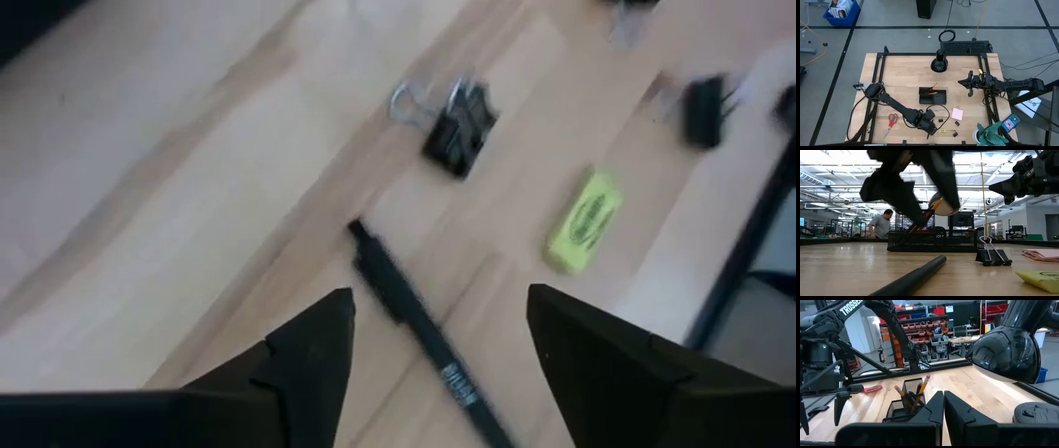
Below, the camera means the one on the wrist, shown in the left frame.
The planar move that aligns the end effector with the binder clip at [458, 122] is 0.5 in to the right and 1.5 in up.
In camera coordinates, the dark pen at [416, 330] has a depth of 6.2 in.
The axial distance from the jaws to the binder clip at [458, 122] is 3.1 in.
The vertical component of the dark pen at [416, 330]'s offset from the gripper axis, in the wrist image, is 1.4 in down.
